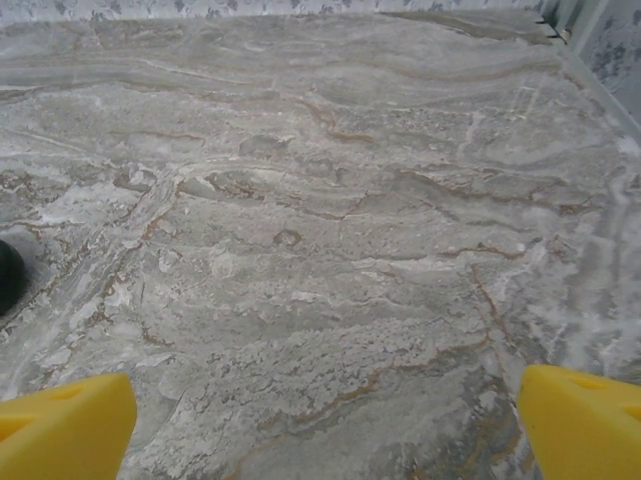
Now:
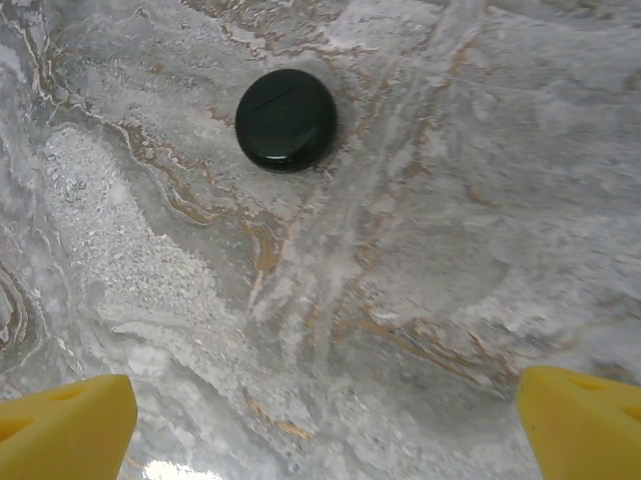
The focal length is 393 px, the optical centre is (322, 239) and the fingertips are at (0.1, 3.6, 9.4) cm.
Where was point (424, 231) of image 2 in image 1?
[94, 378]
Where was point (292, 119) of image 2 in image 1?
out of view
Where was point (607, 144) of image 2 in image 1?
[262, 283]
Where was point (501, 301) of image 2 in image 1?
[165, 443]
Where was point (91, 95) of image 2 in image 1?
out of view
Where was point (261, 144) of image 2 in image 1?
out of view
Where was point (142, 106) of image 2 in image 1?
out of view
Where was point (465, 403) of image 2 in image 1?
out of view
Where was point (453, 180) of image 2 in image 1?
[133, 325]
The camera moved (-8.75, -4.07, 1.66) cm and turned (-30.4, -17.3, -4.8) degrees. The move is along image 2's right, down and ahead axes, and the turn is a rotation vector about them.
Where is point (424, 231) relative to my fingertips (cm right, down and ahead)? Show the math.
In image 1: (94, 378)
Lens distortion: small
With the camera's turn undone = (94, 378) rotated by (30.4, 17.3, 4.8) degrees = (237, 146)
Parallax in x = 237 − 424 = -187 px
Pixels from centre = 237 − 322 = -85 px
Depth = (focal length × move right − pixels from centre × move ahead) / parallax = (393 × (-8.75) − (-85) × 1.66) / (-187) = (-3438.75 − (-141.1)) / (-187) = -3297.65 / (-187) = 17.6 cm
Right of the camera = (x − centre x) × depth / focal length = (424 − 322) × 17.6 / 393 = 4.6 cm
Down from the camera = (y − centre y) × depth / focal length = (231 − 239) × 17.6 / 393 = -0.4 cm
Offset = (right, down, depth) − fingertips = (4.6, -0.4, 17.6) − (0.1, 3.6, 9.4) = (4.5, -4.0, 8.2) cm
Between the fingers? no
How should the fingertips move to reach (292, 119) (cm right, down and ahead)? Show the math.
In image 1: out of view, so can't triangulate
Depth by eye ≈ 17.6 cm
Right of the camera = (x − centre x) × depth / focal length = (292 − 322) × 17.6 / 393 = -1.3 cm
Down from the camera = (y − centre y) × depth / focal length = (119 − 239) × 17.6 / 393 = -5.4 cm
Offset = (right, down, depth) − fingertips = (-1.3, -5.4, 17.6) − (0.1, 3.6, 9.4) = (-1.4, -9.0, 8.2) cm
Between the fingers? no
